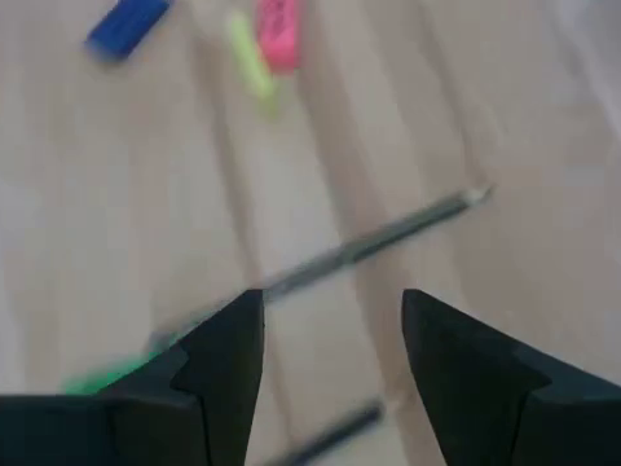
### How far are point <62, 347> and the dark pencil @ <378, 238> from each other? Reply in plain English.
The vector from point <62, 347> to the dark pencil @ <378, 238> has a length of 0.151 m.

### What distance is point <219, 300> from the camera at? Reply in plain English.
From the look of it, point <219, 300> is 0.187 m from the camera.

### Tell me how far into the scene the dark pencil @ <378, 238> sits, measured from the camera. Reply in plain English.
In this image, the depth of the dark pencil @ <378, 238> is roughly 0.191 m.

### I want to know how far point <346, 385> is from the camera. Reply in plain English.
The range from the camera to point <346, 385> is 0.178 m.

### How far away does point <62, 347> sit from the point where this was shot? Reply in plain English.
Point <62, 347> has a depth from the camera of 0.184 m.

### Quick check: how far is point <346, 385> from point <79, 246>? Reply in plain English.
The vector from point <346, 385> to point <79, 246> has a length of 0.139 m.

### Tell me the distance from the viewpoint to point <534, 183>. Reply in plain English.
The estimated depth of point <534, 183> from the camera is 0.195 m.

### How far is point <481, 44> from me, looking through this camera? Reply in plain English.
In camera coordinates, point <481, 44> has a depth of 0.212 m.

